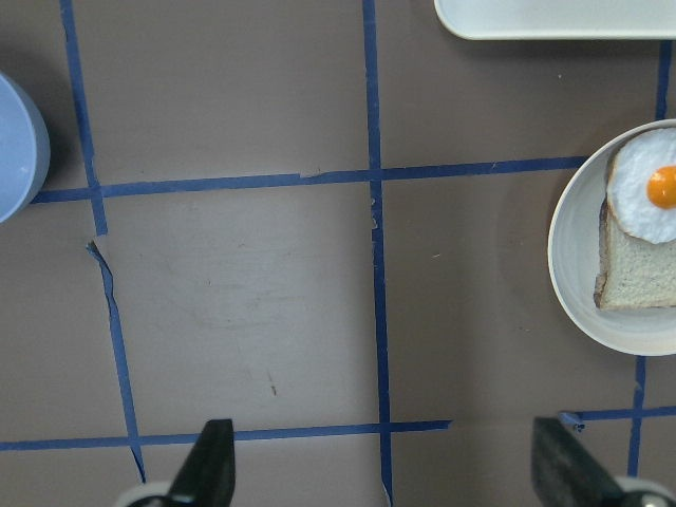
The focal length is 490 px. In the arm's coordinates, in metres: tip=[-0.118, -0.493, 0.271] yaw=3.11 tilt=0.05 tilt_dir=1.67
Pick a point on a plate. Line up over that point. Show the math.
Plate: pixel (632, 332)
Going straight down, the gripper lands at: (354, 268)
Error right in the image: about 0.247 m
Error up in the image: about -0.062 m
Image right, in the arm's axes = (cos(yaw), sin(yaw)) = (cos(3.11), sin(3.11)) = (-1.000, 0.032)
Image up, in the arm's axes = (-sin(yaw), cos(yaw)) = (-0.032, -1.000)
Move = error right * image right + error up * image up = 0.247 * (-1.000, 0.032) + (-0.062) * (-0.032, -1.000) = (-0.245, 0.070) m
Goal = tip + move = (-0.118, -0.493) + (-0.245, 0.070) = (-0.363, -0.423) m
Length of the move = sqrt((-0.245)^2 + 0.070^2) = 0.255 m
Lined up before moving (within 0.02 m)? 0.255 >= 0.02, so no
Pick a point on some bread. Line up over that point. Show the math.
Bread: pixel (637, 274)
Going straight down, the gripper lands at: (354, 268)
Error right in the image: about 0.240 m
Error up in the image: about -0.006 m
Image right, in the arm's axes = (cos(yaw), sin(yaw)) = (cos(3.11), sin(3.11)) = (-1.000, 0.032)
Image up, in the arm's axes = (-sin(yaw), cos(yaw)) = (-0.032, -1.000)
Move = error right * image right + error up * image up = 0.240 * (-1.000, 0.032) + (-0.006) * (-0.032, -1.000) = (-0.240, 0.014) m
Goal = tip + move = (-0.118, -0.493) + (-0.240, 0.014) = (-0.358, -0.479) m
Length of the move = sqrt((-0.240)^2 + 0.014^2) = 0.240 m
Lined up before moving (within 0.02 m)? 0.240 >= 0.02, so no
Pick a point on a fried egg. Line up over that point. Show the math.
Fried egg: pixel (641, 182)
Going straight down, the gripper lands at: (354, 268)
Error right in the image: about 0.231 m
Error up in the image: about 0.071 m
Image right, in the arm's axes = (cos(yaw), sin(yaw)) = (cos(3.11), sin(3.11)) = (-1.000, 0.032)
Image up, in the arm's axes = (-sin(yaw), cos(yaw)) = (-0.032, -1.000)
Move = error right * image right + error up * image up = 0.231 * (-1.000, 0.032) + 0.071 * (-0.032, -1.000) = (-0.233, -0.064) m
Goal = tip + move = (-0.118, -0.493) + (-0.233, -0.064) = (-0.351, -0.557) m
Length of the move = sqrt((-0.233)^2 + (-0.064)^2) = 0.242 m
Lined up before moving (within 0.02 m)? 0.242 >= 0.02, so no
